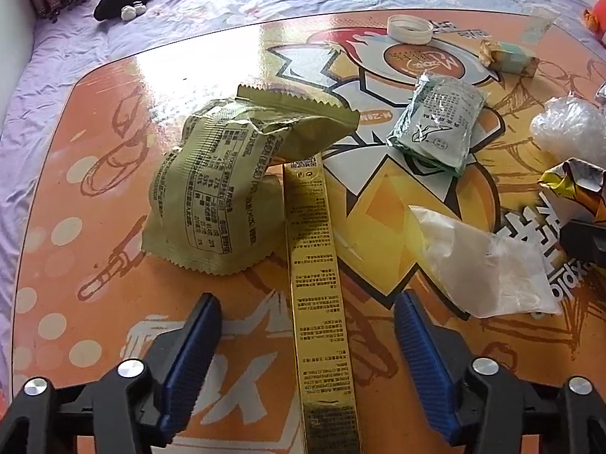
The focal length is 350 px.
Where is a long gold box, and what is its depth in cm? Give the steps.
Position in the image: (319, 293)
Edge pixels: (293, 326), (345, 320)
Size in pixels = √((345 − 293)² + (326 − 320)²) = 52 px
Real size ≈ 1.7 cm
Distance = focal length × real size ÷ size in pixels = 350 × 1.7 ÷ 52 = 11.4 cm
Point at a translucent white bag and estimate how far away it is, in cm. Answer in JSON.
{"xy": [481, 271], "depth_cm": 12.4}
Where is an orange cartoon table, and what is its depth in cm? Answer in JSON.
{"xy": [85, 191], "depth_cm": 16.3}
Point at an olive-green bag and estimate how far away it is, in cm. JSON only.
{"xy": [220, 191], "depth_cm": 10.8}
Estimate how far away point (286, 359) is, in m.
0.11
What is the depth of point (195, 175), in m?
0.11
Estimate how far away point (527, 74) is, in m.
0.23
